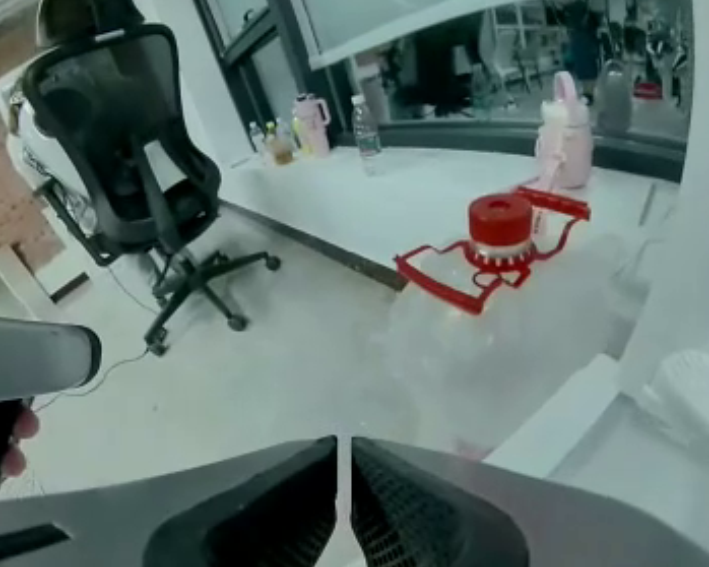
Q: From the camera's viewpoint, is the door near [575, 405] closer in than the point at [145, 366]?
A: Yep
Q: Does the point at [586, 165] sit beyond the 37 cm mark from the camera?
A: Yep
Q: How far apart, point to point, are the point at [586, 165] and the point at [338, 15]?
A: About 104.3 cm
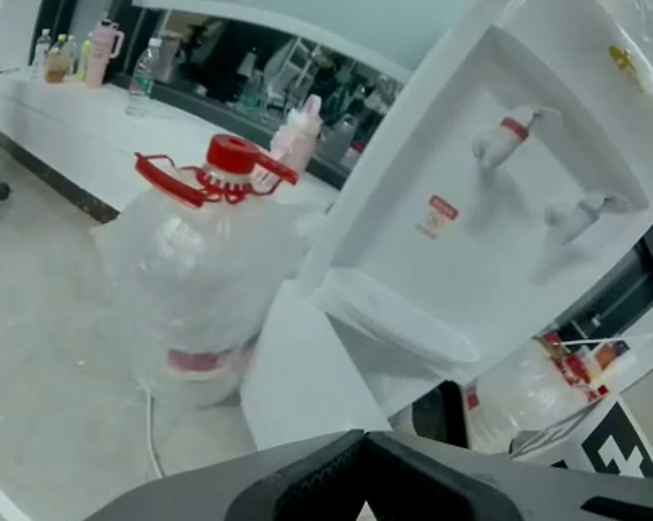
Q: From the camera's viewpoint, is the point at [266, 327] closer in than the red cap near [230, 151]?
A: Nope
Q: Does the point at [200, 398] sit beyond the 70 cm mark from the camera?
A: Nope
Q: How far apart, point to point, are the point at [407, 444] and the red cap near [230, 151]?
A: About 31.9 cm
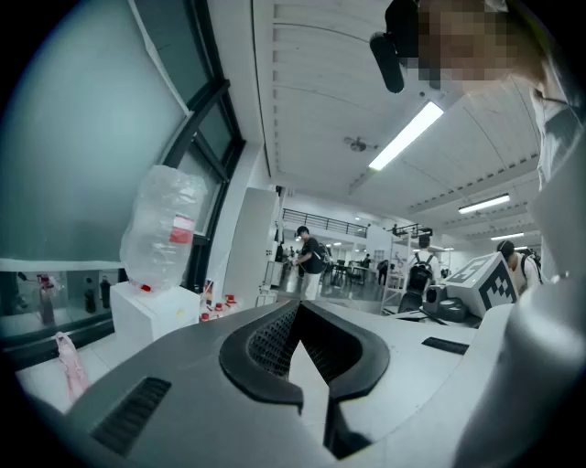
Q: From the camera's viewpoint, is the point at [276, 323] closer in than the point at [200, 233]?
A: Yep
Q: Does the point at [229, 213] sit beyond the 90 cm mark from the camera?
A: Yep
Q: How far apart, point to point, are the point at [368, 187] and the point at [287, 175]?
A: About 178.9 cm
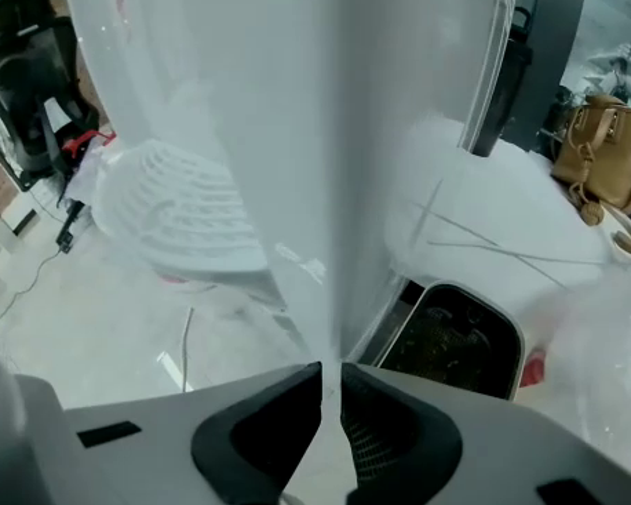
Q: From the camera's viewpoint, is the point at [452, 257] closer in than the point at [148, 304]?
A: Yep
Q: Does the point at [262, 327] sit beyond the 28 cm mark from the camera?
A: Yep
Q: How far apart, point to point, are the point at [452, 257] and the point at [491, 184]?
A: About 16.0 cm
